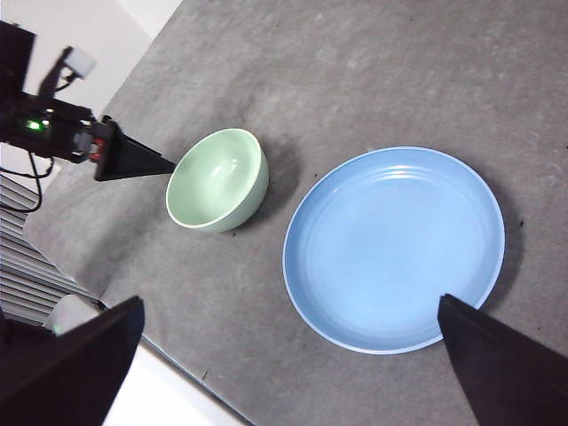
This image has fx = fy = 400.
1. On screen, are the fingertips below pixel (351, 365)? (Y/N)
N.
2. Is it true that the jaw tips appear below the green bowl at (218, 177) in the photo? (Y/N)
Y.
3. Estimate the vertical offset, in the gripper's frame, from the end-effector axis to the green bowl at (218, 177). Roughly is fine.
3 in down.
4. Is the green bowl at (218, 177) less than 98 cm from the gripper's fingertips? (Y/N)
Y.
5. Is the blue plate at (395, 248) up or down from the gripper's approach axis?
Down.
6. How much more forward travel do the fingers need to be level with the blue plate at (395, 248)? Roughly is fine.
~9 in.
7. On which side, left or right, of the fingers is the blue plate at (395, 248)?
Right.
